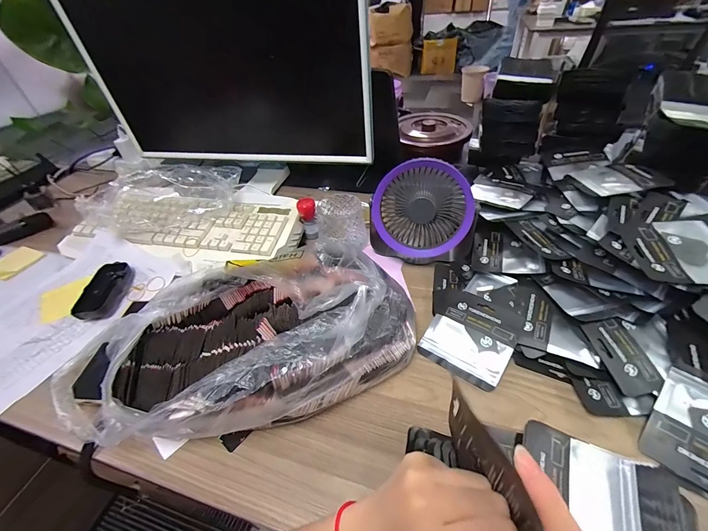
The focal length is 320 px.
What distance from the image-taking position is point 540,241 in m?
0.470

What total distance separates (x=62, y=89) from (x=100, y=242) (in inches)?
42.61

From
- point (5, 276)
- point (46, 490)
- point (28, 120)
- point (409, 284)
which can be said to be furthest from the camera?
point (28, 120)

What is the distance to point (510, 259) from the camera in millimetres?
475

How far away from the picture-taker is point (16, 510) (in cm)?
74.9

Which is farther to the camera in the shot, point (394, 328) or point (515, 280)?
point (515, 280)

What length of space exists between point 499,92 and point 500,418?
573mm

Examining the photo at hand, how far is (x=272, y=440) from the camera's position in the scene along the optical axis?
0.357 meters

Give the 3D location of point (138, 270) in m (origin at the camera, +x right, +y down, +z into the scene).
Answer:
(-0.395, 0.009, 0.586)

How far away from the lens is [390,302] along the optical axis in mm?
386

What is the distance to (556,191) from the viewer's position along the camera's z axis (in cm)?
53.6

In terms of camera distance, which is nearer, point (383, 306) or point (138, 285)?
point (383, 306)

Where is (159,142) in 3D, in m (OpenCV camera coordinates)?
(-0.580, -0.367, 0.950)

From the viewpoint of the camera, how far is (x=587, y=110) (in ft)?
1.901

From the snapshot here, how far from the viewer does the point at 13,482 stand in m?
0.736

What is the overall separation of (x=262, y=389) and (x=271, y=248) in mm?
297

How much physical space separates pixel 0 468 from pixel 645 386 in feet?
3.974

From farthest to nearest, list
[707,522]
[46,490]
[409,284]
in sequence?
[46,490], [409,284], [707,522]

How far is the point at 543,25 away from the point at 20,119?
2.881m

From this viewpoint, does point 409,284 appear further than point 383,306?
Yes

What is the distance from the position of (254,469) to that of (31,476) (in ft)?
2.731

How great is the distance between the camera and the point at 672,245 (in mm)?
390

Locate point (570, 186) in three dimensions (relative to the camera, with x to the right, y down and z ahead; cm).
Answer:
(35.1, -12.8, 51.7)
